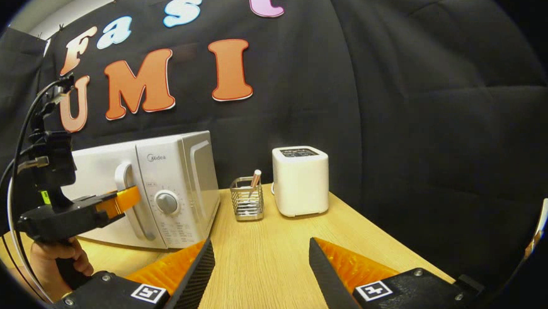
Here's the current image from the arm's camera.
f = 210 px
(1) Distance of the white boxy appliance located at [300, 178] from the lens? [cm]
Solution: about 42.6 centimetres
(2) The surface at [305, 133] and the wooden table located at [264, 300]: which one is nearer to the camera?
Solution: the wooden table located at [264, 300]
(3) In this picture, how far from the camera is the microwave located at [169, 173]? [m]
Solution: about 0.291 metres
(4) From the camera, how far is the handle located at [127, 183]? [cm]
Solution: about 25.8 centimetres
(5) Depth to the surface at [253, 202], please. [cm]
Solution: about 47.7 centimetres
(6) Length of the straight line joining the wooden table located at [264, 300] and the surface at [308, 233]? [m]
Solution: about 0.202 metres
